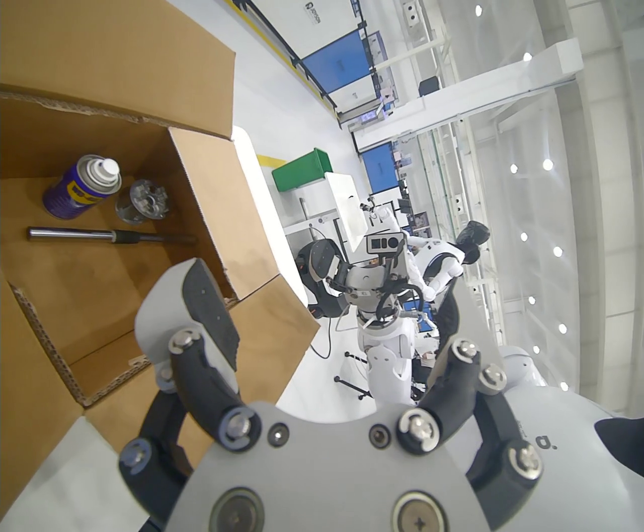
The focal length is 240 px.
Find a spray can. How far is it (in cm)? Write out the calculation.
Location: (80, 186)
Edges: (70, 167), (93, 205)
Apparent span = √((93 − 70)² + (205 − 167)²) = 44 px
Real span ≈ 4.1 cm
Depth = focal length × real span / apparent span = 240 × 4.1 / 44 = 22.4 cm
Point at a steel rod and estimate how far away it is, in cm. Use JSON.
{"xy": [101, 236], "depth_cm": 30.1}
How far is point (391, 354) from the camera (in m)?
0.404
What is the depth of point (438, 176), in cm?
589.5
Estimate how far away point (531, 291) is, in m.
5.741
